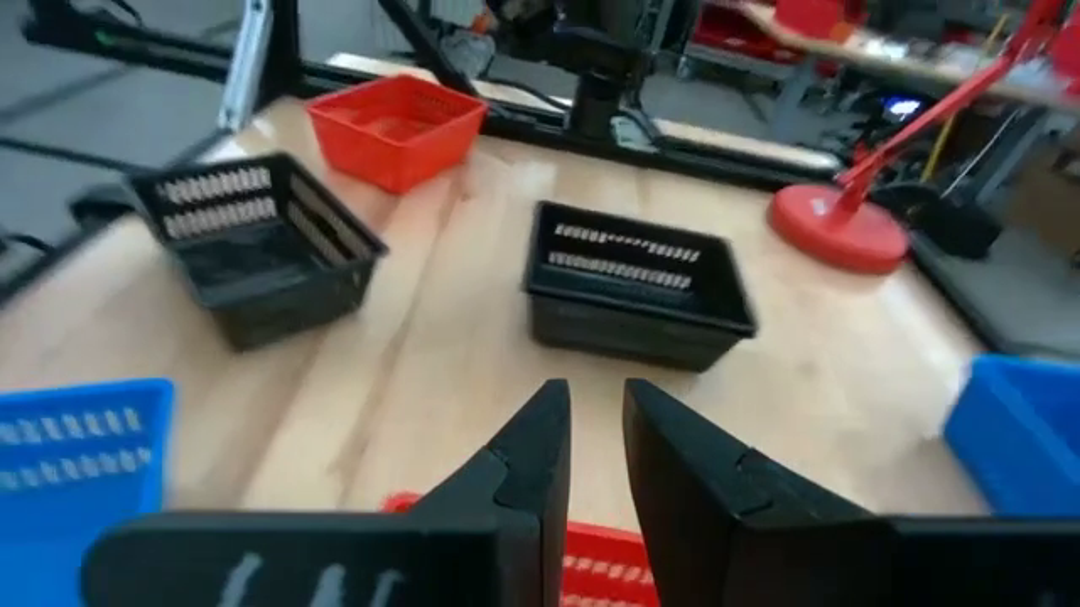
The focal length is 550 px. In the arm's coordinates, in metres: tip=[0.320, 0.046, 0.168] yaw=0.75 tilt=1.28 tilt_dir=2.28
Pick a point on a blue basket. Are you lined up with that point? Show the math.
Blue basket: pixel (85, 432)
Spot straight below the gripper: below the picture
Offset right in the picture ≈ -0.190 m
Offset up in the picture ≈ 0.077 m
Picture right, in the arm's axes = (cos(yaw), sin(yaw)) = (cos(0.75), sin(0.75)) = (0.732, 0.682)
Picture up, in the arm's axes = (-sin(yaw), cos(yaw)) = (-0.682, 0.732)
Move = offset right · picture right + offset up · picture up = -0.190 · (0.732, 0.682) + 0.077 · (-0.682, 0.732) = (-0.192, -0.073) m
New position = tip + move = (0.320, 0.046) + (-0.192, -0.073) = (0.128, -0.027) m
Distance to move = √((-0.192)² + (-0.073)²) = 0.205 m
Lined up (within 0.02 m)? 0.205 ≥ 0.02, so no
